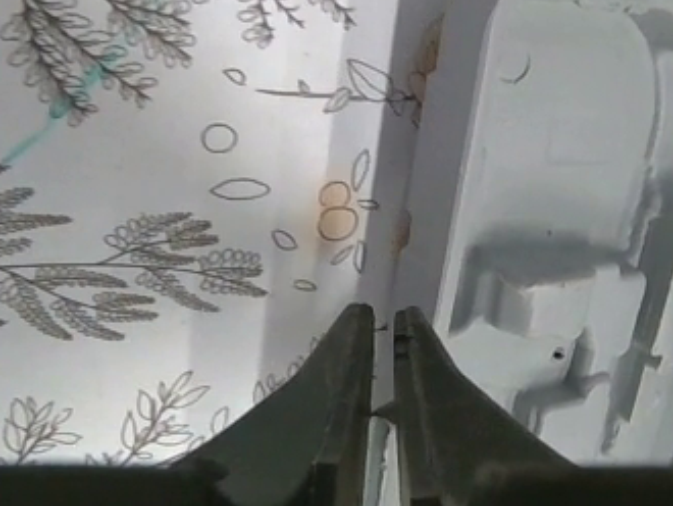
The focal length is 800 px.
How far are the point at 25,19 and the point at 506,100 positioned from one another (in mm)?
91

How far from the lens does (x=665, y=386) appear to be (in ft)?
0.72

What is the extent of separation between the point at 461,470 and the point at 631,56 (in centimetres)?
12.5

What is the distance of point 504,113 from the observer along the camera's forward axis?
6.41 inches

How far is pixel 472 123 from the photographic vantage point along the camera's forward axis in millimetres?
147

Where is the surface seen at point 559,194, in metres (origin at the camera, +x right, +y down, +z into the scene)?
(0.051, -0.013, 0.178)

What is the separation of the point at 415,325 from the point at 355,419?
0.03m

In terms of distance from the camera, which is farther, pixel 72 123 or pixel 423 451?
pixel 72 123

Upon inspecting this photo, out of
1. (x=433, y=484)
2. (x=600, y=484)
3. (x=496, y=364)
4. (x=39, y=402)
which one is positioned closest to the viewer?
(x=600, y=484)

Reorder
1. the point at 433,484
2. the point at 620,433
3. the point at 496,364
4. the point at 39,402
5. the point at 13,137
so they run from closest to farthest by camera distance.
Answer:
the point at 433,484, the point at 13,137, the point at 39,402, the point at 496,364, the point at 620,433

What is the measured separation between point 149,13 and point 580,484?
0.12 m

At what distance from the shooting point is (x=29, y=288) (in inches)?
5.63

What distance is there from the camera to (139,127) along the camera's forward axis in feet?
0.46

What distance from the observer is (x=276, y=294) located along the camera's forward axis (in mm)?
166

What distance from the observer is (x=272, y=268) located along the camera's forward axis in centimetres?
16.2

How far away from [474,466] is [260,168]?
88 mm

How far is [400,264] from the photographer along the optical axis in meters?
0.17

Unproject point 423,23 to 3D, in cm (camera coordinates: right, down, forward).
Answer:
(1.7, -4.5, 15.4)

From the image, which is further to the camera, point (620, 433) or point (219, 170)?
point (620, 433)

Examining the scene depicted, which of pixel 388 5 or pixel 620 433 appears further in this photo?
pixel 620 433

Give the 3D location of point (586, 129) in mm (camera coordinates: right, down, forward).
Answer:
(56, -28, 173)

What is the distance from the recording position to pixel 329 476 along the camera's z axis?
75mm

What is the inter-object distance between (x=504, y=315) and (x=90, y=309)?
0.276 ft
